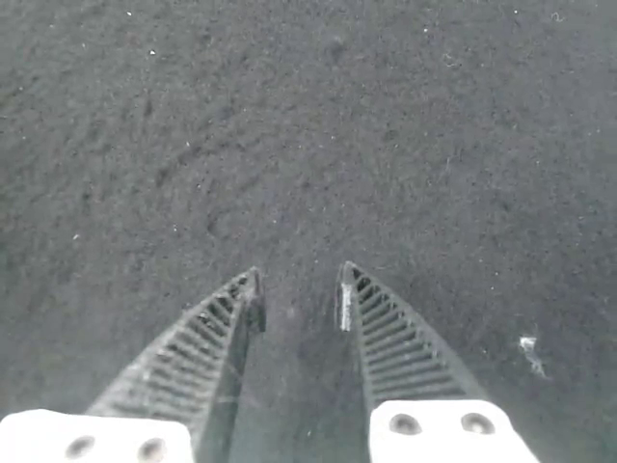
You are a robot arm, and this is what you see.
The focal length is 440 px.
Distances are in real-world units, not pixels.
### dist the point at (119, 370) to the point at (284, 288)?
Estimated: 6.4cm.

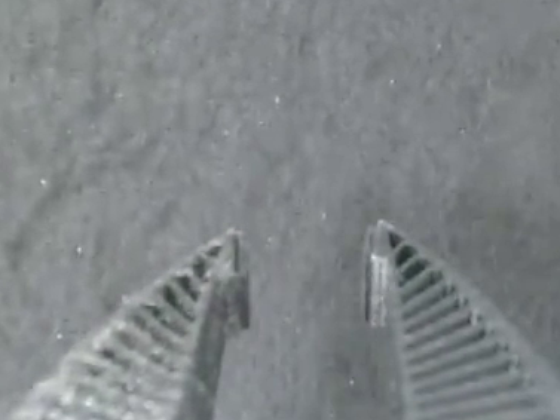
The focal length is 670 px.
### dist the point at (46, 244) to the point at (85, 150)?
Estimated: 2.4cm.

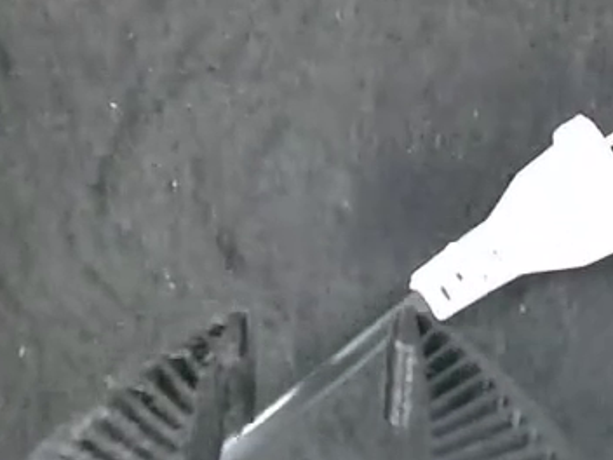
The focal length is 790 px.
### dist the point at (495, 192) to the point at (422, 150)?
Estimated: 1.5cm.

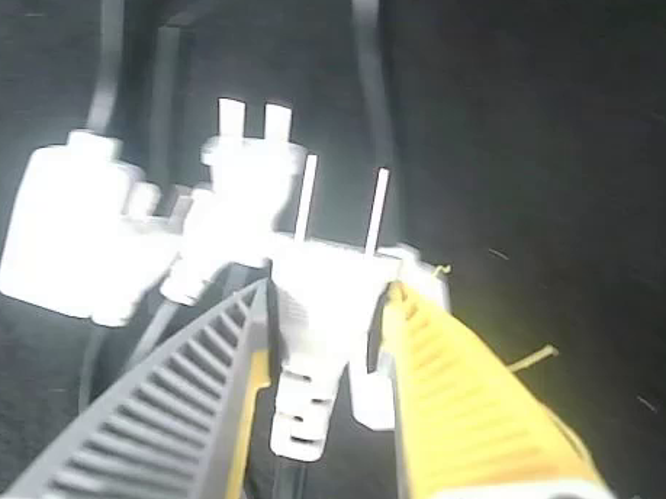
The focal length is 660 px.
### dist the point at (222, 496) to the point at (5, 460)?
Estimated: 20.0cm.

